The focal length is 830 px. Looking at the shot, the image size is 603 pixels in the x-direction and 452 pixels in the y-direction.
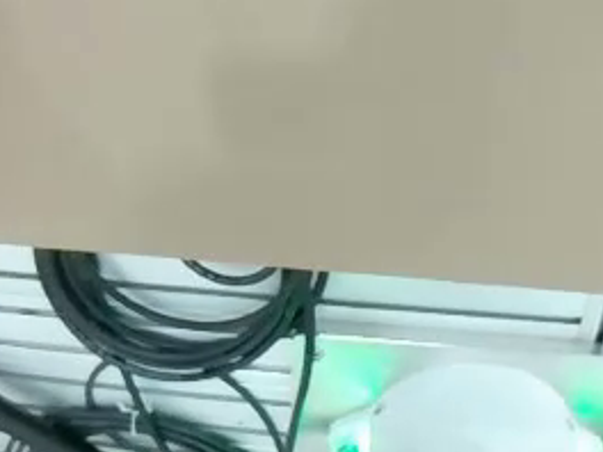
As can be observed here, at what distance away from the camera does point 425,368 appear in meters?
0.511

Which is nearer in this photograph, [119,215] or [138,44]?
[138,44]

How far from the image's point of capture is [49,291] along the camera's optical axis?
0.516 m

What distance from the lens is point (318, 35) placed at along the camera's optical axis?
0.272 meters

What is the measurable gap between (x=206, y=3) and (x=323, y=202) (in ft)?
0.276

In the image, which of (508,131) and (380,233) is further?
(380,233)

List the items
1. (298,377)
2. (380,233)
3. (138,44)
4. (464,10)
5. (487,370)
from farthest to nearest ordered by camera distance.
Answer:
(298,377), (487,370), (380,233), (138,44), (464,10)

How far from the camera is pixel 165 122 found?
29.6cm

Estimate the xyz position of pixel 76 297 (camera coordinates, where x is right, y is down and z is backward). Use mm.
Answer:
(-146, 45, -522)

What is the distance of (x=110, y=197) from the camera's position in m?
0.316

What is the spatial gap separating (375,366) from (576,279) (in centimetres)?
22.8

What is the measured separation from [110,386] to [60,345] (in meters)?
0.046

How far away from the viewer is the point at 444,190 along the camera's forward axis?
0.296 metres

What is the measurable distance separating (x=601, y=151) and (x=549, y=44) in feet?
0.148

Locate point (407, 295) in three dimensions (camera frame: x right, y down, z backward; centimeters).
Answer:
(6.4, 4.2, -49.7)

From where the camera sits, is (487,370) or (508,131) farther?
(487,370)

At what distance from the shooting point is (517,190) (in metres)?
0.292

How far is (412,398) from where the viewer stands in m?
0.501

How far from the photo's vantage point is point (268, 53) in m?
0.278

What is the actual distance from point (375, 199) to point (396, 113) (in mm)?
35

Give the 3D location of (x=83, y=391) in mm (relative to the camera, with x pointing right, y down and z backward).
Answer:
(-158, 116, -574)

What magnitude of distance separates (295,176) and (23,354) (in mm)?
347

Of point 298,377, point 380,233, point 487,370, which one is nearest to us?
point 380,233
